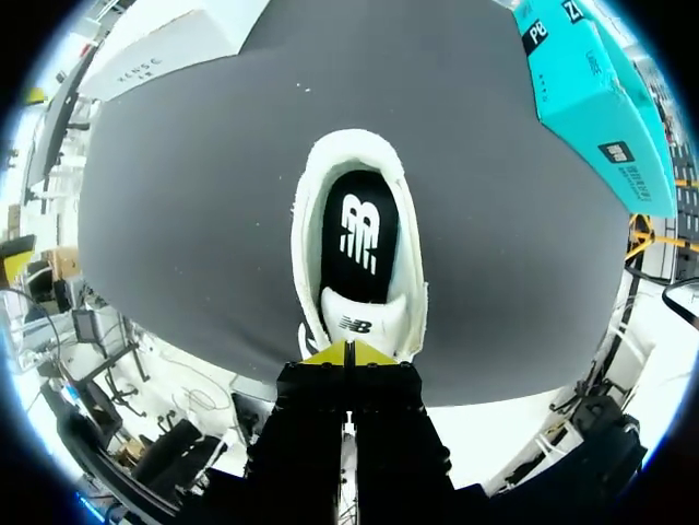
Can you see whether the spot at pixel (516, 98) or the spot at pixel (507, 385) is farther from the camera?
spot at pixel (507, 385)
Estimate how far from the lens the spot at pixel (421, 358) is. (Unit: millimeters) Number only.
245
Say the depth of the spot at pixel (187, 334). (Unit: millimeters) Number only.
245
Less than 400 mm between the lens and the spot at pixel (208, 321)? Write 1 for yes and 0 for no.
1
